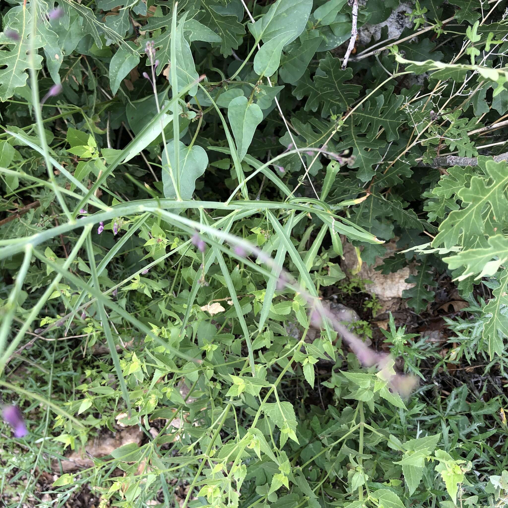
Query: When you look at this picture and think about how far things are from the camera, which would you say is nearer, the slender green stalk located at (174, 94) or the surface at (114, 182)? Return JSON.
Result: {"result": "slender green stalk located at (174, 94)"}
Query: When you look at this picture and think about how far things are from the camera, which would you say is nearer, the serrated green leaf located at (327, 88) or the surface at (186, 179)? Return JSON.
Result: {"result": "surface at (186, 179)"}
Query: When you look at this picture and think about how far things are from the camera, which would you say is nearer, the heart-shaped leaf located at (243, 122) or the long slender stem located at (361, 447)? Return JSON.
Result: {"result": "heart-shaped leaf"}
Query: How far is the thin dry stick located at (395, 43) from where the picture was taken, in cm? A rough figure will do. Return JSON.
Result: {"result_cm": 53}
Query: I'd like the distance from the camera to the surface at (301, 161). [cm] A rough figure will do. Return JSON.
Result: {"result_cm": 58}
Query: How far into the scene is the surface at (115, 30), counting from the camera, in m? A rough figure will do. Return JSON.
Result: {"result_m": 0.50}
